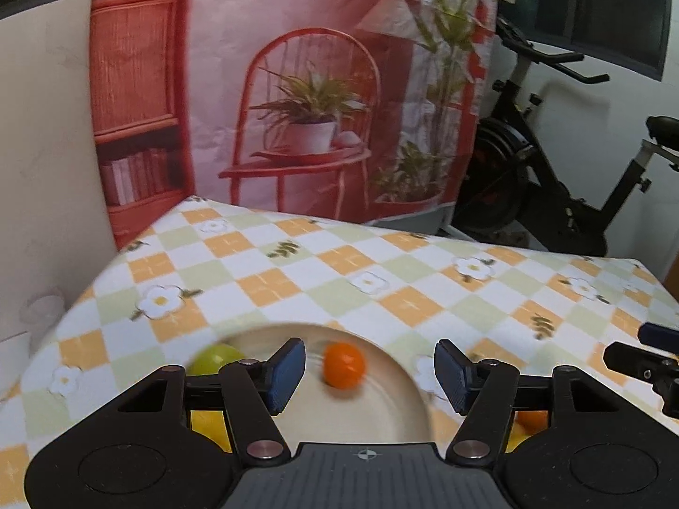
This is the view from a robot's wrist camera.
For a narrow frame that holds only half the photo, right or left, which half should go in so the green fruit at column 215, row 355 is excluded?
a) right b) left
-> a)
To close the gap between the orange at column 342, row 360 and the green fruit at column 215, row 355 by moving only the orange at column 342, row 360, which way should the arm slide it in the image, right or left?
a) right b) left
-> b)
